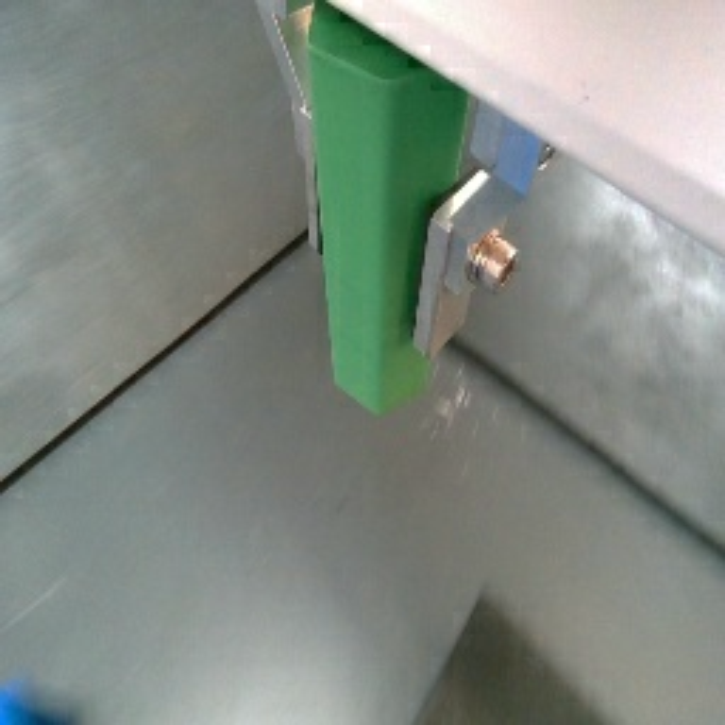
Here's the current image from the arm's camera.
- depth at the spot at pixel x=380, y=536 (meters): 0.263
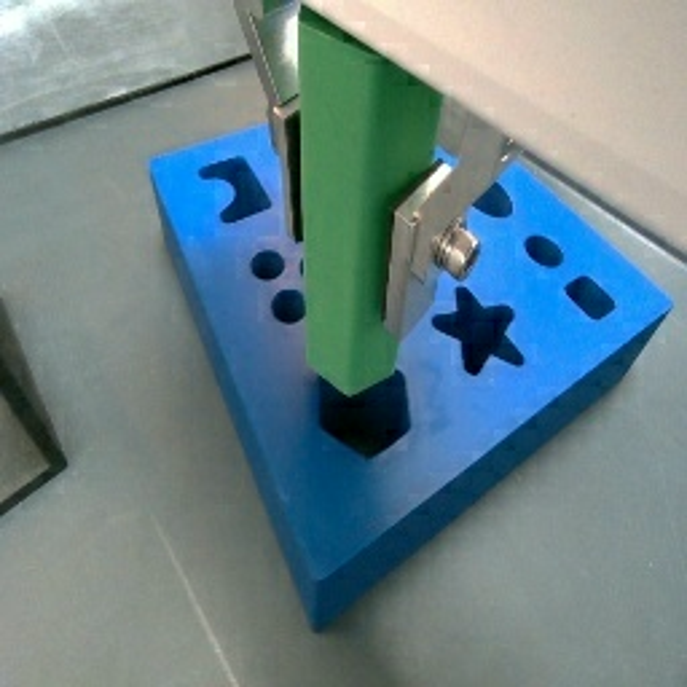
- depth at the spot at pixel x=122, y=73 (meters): 0.400
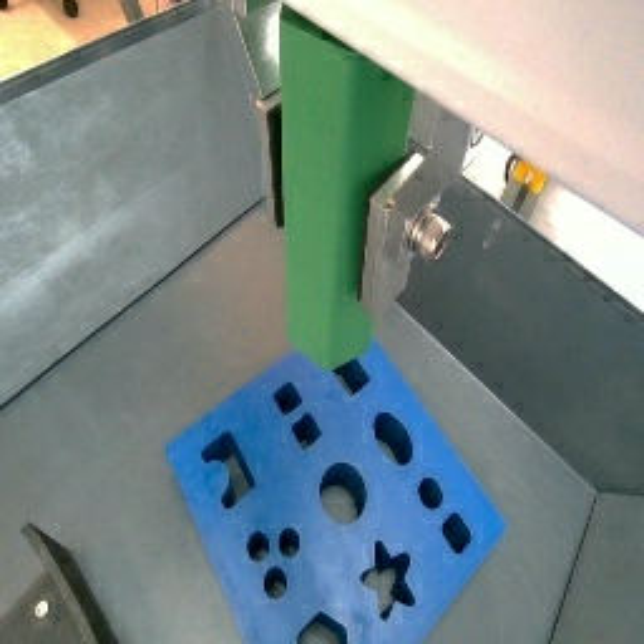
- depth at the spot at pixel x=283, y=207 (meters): 0.139
